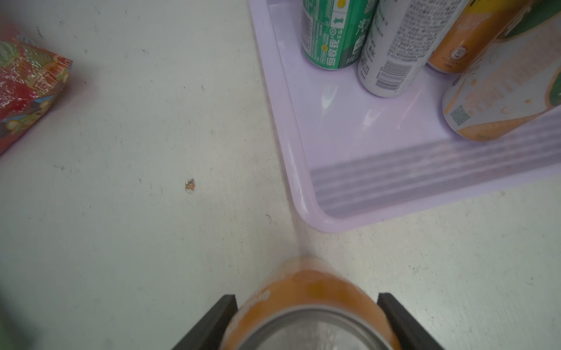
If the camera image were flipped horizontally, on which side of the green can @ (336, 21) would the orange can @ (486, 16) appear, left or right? Left
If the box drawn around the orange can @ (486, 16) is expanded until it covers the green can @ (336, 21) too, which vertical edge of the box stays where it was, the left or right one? Right
